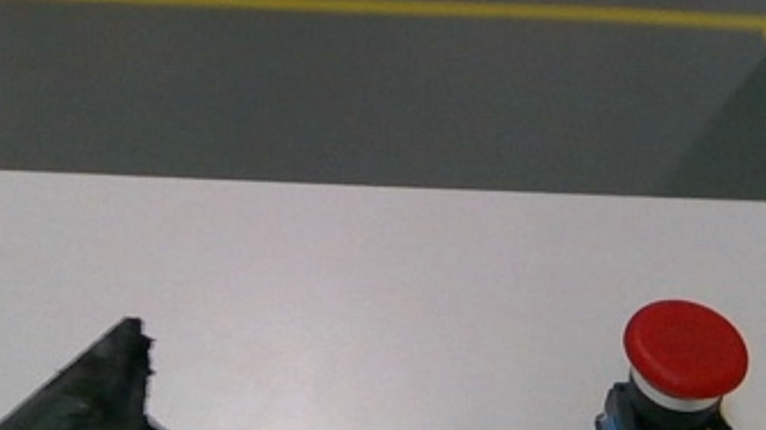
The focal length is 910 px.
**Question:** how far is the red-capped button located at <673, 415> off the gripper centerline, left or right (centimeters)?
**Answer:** right by 8.3 centimeters

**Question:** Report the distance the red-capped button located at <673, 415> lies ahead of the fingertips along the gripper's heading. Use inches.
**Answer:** 4.9 inches

